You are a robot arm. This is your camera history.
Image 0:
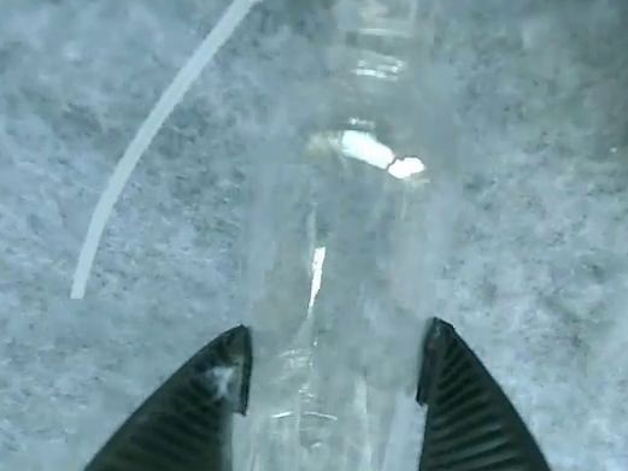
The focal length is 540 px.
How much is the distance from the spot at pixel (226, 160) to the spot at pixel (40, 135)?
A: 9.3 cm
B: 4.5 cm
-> B
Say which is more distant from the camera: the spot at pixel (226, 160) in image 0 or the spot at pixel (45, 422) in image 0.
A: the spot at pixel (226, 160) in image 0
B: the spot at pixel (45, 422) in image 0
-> B
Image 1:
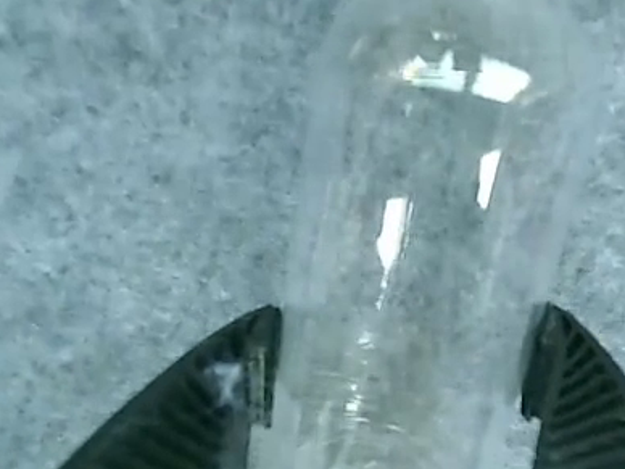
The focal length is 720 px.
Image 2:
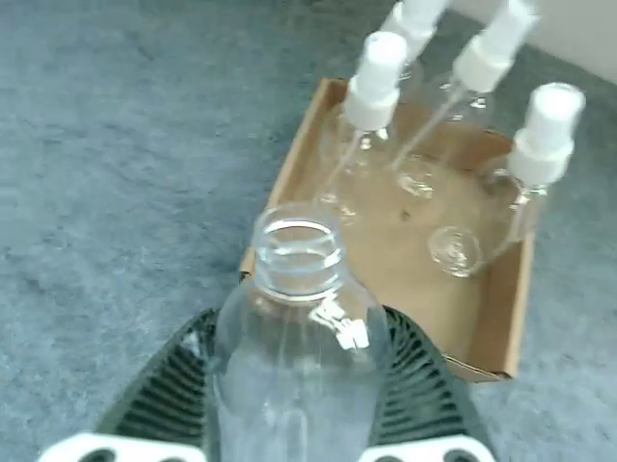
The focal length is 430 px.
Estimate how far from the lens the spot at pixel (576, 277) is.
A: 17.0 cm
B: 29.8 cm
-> B
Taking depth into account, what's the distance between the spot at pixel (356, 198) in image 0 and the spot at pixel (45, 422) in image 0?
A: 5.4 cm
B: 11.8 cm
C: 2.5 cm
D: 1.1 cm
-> B
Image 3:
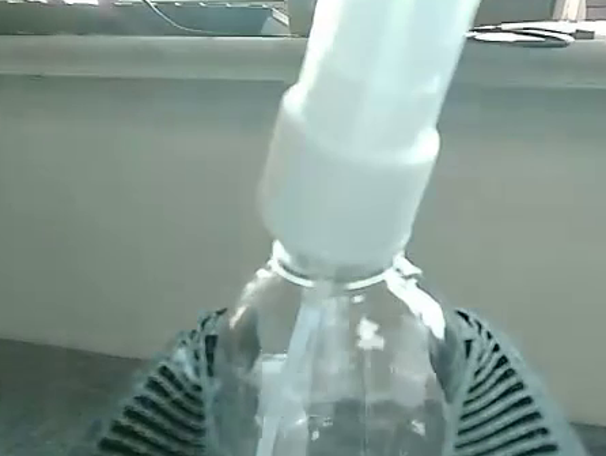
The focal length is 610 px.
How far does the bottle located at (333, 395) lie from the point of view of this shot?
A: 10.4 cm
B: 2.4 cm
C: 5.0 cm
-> A
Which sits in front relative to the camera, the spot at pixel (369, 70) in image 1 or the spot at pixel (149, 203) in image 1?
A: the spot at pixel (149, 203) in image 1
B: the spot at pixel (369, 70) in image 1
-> B
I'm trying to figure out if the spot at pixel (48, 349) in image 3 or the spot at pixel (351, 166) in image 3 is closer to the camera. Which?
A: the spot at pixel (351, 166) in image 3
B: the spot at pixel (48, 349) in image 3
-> A
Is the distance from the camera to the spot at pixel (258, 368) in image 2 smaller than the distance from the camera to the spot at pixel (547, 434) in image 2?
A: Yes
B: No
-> A
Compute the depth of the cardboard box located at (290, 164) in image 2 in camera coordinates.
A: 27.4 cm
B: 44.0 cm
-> A
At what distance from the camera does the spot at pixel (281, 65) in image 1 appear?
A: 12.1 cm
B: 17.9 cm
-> A
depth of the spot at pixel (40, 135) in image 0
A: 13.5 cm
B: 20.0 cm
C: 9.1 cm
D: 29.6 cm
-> A
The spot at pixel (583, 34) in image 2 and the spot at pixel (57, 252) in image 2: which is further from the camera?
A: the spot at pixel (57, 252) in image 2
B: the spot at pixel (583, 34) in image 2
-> B
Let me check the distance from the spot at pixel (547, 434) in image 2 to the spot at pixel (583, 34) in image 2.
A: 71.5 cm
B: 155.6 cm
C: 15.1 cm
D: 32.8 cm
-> D
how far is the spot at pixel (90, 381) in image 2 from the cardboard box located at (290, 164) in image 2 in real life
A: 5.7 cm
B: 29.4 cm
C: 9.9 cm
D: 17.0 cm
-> D
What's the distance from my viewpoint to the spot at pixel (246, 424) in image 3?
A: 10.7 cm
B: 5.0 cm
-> A
